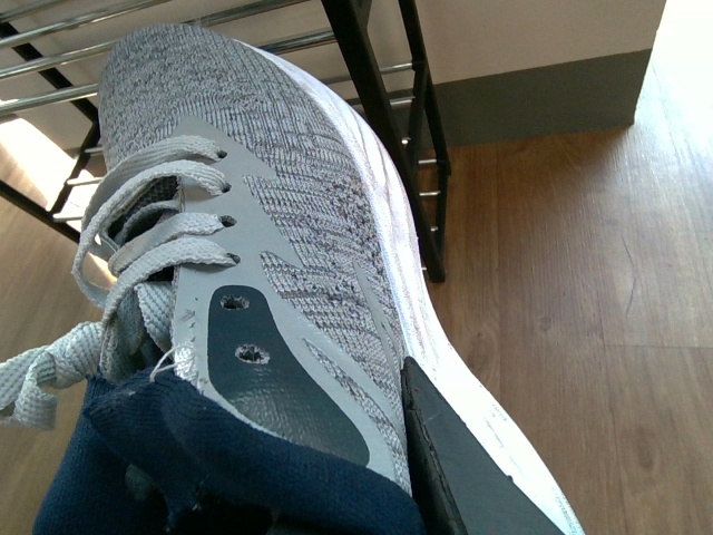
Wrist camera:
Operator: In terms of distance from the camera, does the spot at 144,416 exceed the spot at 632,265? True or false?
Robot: False
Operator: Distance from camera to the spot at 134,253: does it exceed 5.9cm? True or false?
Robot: True
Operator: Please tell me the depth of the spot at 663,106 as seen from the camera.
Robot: 62.6cm
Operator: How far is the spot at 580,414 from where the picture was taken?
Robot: 48.6cm
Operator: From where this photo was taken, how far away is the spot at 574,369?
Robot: 50.8cm
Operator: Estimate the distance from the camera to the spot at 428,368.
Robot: 10.9cm
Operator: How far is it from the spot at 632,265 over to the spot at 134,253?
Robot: 59.3cm
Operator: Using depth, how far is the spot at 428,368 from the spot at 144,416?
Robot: 6.7cm
